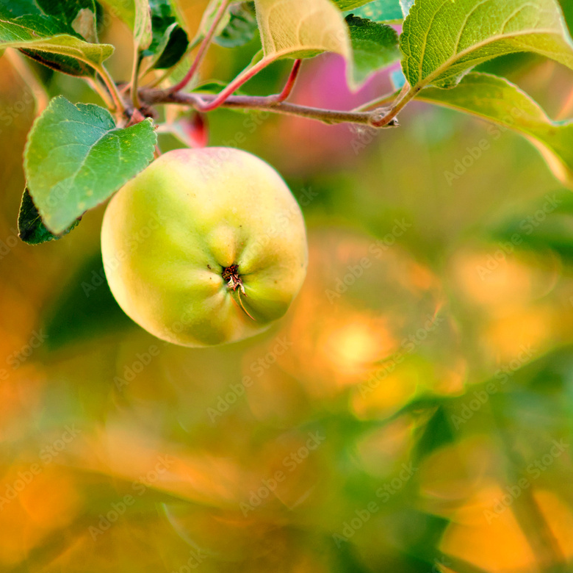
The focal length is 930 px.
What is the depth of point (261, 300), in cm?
33.7
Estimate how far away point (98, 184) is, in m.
0.275
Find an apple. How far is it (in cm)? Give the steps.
Location: (204, 247)
Endpoints: (104, 263), (304, 231)
Apparent size = sqrt((304 - 104)**2 + (263 - 231)**2) = 203 px
Real size ~ 7.0 cm
Distance from the camera = focal length * real size / apparent size = 930 * 7.0 / 203 = 32.1 cm
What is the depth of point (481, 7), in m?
0.295
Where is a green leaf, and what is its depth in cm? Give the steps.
Location: (482, 27)
Endpoints: (399, 39), (561, 14)
Apparent size = sqrt((561 - 399)**2 + (39 - 14)**2) = 164 px
Real size ~ 5.2 cm
Distance from the camera = focal length * real size / apparent size = 930 * 5.2 / 164 = 29.5 cm
